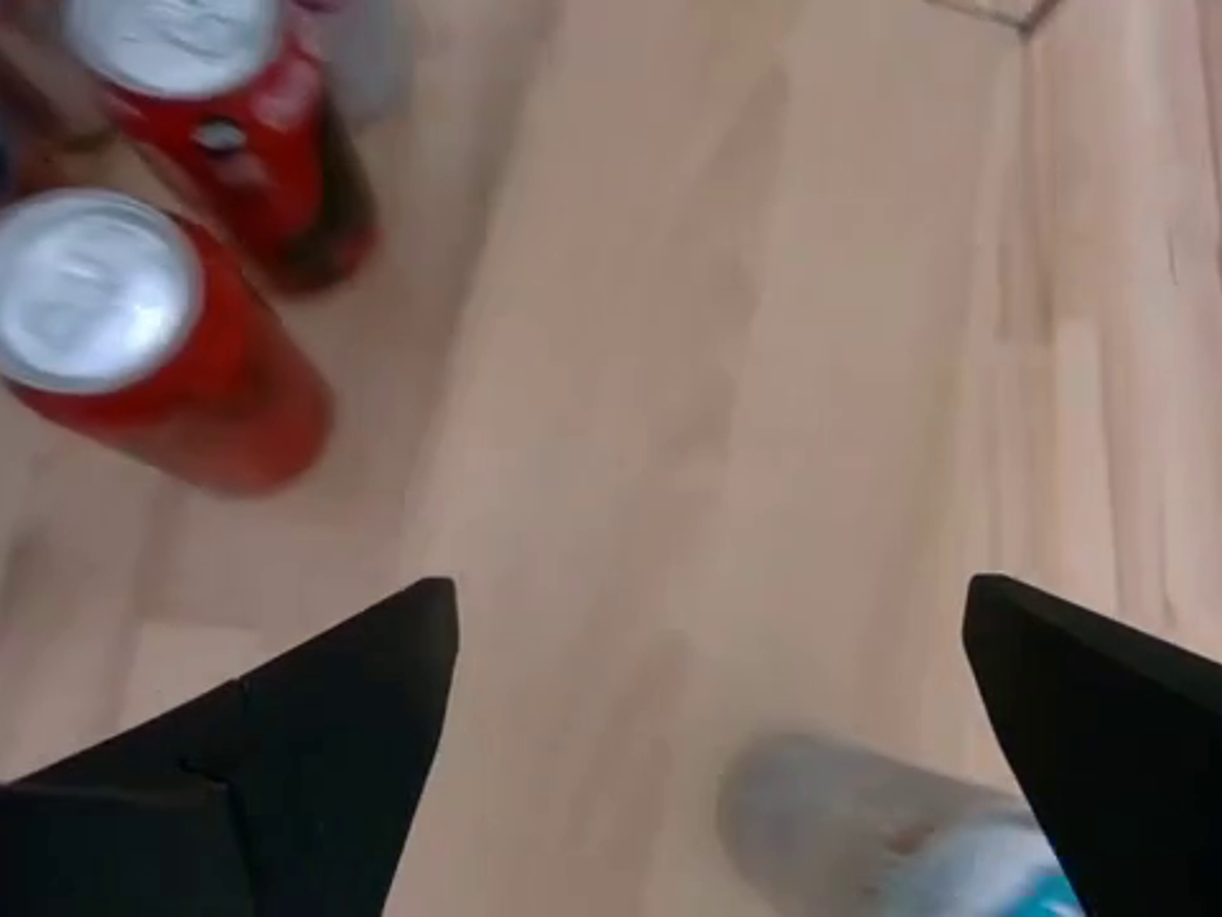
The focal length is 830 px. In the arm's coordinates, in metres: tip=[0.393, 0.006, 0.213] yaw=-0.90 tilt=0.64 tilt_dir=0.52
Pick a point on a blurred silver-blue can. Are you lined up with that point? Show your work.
Blurred silver-blue can: pixel (892, 829)
Where the gripper would land if lowered vertically: (617, 658)
Offset right in the picture ≈ 0.049 m
Offset up in the picture ≈ -0.038 m
Picture right, in the arm's axes = (cos(yaw), sin(yaw)) = (cos(-0.90), sin(-0.90)) = (0.622, -0.783)
Picture up, in the arm's axes = (-sin(yaw), cos(yaw)) = (0.783, 0.622)
Move = offset right × picture right + offset up × picture up = 0.049 × (0.622, -0.783) + (-0.038) × (0.783, 0.622) = (0.001, -0.062) m
Goal = tip + move = (0.393, 0.006) + (0.001, -0.062) = (0.394, -0.056) m
Length of the move = √(0.001² + (-0.062)²) = 0.062 m
Lined up (within 0.02 m)? 0.062 ≥ 0.02, so no
